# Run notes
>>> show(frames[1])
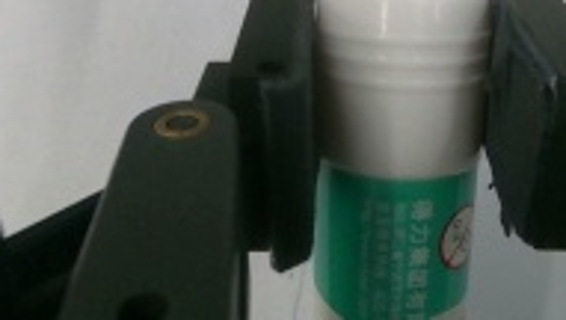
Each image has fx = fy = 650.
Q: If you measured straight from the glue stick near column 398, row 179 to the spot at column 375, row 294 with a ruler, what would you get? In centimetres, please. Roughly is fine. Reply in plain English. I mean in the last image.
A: The real-world distance between the glue stick near column 398, row 179 and the spot at column 375, row 294 is approximately 2 cm.
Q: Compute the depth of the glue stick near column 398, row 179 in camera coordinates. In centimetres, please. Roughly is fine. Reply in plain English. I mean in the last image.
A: From the lens, the glue stick near column 398, row 179 is about 10 cm away.
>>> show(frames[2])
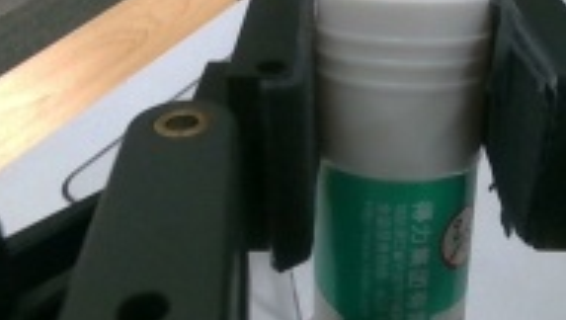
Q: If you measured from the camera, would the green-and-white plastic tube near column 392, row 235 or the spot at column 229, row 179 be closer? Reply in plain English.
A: Comparing how far the green-and-white plastic tube near column 392, row 235 and the spot at column 229, row 179 are from the camera, the nearer is the spot at column 229, row 179.
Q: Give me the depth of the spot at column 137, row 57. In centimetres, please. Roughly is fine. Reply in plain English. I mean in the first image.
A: Along the camera's viewing axis, the spot at column 137, row 57 is 19 cm out.
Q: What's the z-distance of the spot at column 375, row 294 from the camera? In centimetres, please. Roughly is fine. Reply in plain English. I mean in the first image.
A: The depth of the spot at column 375, row 294 is 11 cm.
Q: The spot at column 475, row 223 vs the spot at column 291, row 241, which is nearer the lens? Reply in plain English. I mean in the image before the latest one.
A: The spot at column 475, row 223 and the spot at column 291, row 241 differ in depth, and the closer of them is the spot at column 291, row 241.
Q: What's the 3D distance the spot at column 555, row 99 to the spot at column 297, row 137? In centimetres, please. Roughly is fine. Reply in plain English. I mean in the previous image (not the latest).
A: Taking depth into account, the spot at column 555, row 99 and the spot at column 297, row 137 are 3 cm apart.
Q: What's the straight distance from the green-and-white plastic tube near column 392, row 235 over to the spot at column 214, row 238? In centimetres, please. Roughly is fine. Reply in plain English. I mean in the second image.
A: The direct distance between the green-and-white plastic tube near column 392, row 235 and the spot at column 214, row 238 works out to 5 cm.
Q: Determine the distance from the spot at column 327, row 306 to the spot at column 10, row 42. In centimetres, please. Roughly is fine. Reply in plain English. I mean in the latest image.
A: The spot at column 327, row 306 and the spot at column 10, row 42 are 157 cm apart.
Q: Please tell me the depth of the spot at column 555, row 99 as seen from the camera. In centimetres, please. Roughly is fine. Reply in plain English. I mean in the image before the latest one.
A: The photo places the spot at column 555, row 99 at a depth of 8 cm.
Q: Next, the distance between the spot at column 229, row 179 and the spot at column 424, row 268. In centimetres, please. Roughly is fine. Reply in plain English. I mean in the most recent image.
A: The spot at column 424, row 268 lies at a distance from the spot at column 229, row 179 of about 5 cm.
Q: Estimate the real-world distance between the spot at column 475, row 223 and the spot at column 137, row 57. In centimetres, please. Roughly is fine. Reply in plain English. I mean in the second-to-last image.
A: distance from the spot at column 475, row 223 to the spot at column 137, row 57 is roughly 11 cm
